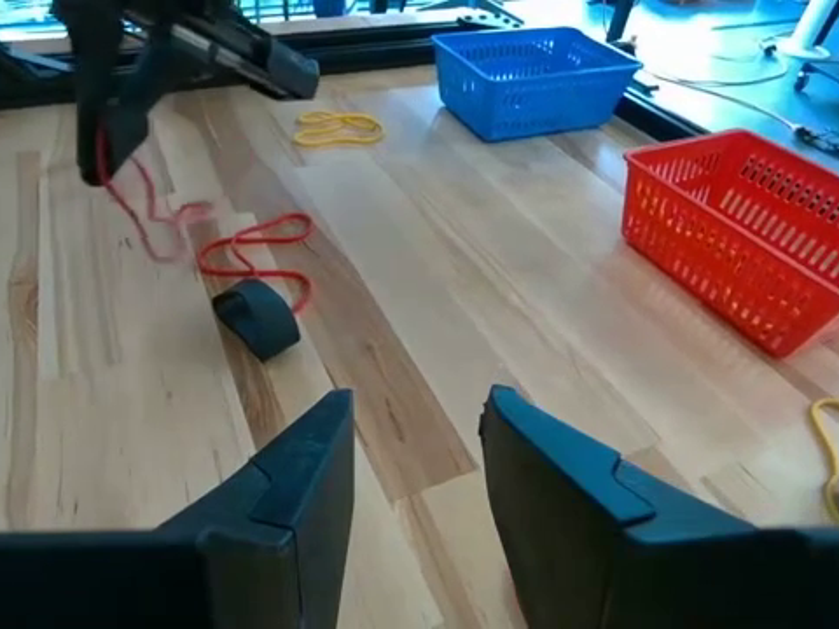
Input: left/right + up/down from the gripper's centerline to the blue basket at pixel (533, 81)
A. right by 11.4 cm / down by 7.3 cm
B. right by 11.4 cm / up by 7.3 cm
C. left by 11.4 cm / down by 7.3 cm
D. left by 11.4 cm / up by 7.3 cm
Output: B. right by 11.4 cm / up by 7.3 cm
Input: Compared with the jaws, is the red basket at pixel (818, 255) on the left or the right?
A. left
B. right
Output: B. right
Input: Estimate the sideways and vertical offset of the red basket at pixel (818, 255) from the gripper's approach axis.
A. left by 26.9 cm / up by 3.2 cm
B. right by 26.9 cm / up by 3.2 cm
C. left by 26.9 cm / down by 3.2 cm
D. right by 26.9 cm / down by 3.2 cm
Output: D. right by 26.9 cm / down by 3.2 cm
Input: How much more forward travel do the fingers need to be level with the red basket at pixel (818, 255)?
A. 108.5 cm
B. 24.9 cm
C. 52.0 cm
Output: B. 24.9 cm
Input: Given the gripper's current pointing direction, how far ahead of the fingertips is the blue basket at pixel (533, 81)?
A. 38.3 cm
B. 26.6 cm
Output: A. 38.3 cm
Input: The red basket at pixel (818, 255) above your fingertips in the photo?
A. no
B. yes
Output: B. yes
